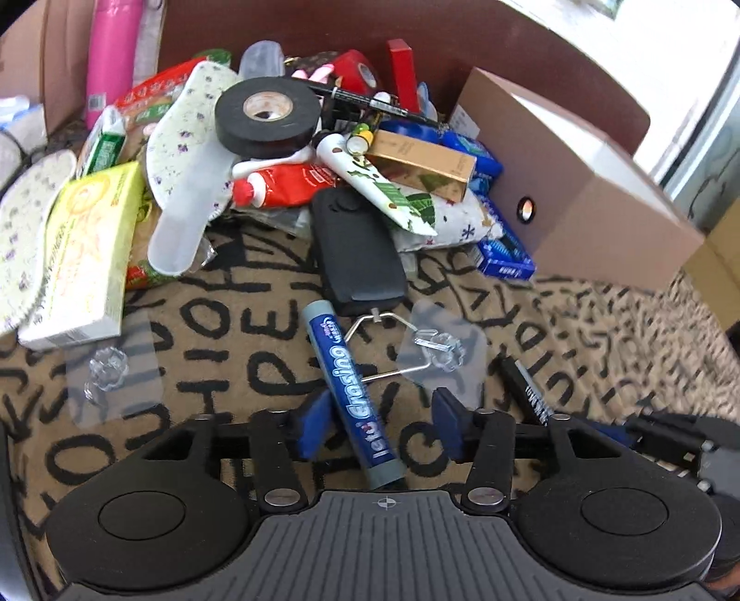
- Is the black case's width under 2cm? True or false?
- false
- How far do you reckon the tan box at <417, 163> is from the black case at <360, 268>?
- ~9.3cm
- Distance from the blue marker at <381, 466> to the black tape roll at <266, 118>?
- ~22.6cm
